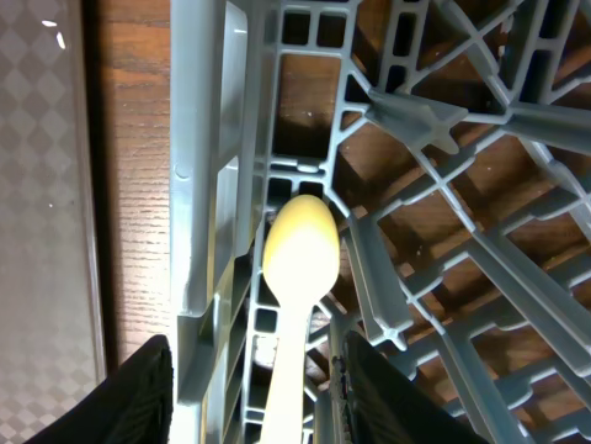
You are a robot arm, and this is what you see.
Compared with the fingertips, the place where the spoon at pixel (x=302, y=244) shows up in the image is higher.
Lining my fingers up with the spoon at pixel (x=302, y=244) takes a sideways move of 23 mm to the right.
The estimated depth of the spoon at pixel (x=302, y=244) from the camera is 169 mm.
